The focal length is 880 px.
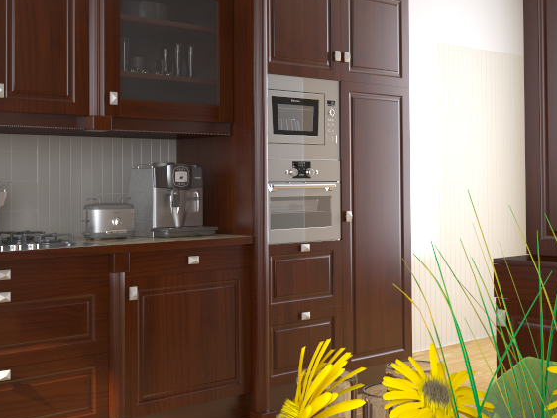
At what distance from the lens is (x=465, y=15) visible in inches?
225

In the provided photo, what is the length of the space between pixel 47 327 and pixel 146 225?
73cm

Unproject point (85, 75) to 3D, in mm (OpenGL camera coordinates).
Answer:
(-751, 522, -3455)

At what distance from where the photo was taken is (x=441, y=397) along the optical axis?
0.41 metres

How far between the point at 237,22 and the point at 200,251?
1038 millimetres

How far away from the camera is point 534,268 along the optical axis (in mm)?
2616

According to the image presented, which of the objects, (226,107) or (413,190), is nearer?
(226,107)

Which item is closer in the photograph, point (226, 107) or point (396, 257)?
point (226, 107)

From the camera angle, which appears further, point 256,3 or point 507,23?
point 507,23

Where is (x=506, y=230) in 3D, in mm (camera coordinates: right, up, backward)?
(1595, -150, -6045)

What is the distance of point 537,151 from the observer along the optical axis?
9.13 ft

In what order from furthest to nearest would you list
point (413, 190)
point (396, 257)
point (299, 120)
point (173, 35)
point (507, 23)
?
point (507, 23) → point (413, 190) → point (396, 257) → point (299, 120) → point (173, 35)

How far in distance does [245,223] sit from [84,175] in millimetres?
753

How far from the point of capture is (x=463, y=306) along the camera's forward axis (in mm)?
5735

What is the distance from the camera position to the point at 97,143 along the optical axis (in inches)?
158

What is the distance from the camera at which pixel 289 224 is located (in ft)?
13.1

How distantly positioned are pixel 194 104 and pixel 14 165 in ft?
2.61

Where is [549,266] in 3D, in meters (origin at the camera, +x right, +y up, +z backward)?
(0.80, -0.17, -2.56)

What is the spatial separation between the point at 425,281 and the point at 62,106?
2.86 metres

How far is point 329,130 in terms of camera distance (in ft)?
13.6

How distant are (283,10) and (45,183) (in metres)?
1.30

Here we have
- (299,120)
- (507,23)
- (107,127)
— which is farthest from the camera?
(507,23)

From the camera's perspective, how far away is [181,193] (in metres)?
3.85
